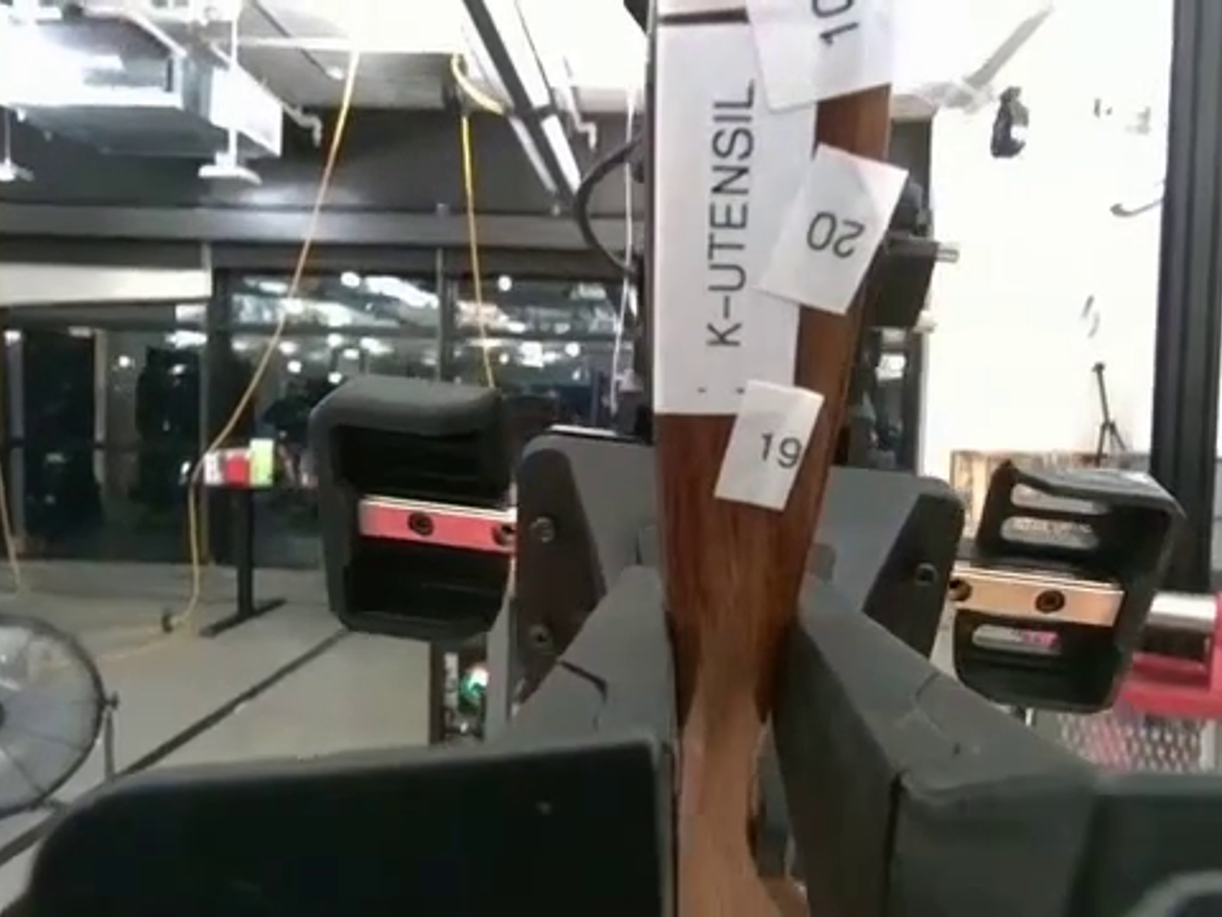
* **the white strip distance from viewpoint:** 2.8 in
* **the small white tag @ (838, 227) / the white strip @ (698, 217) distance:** 0.5 in
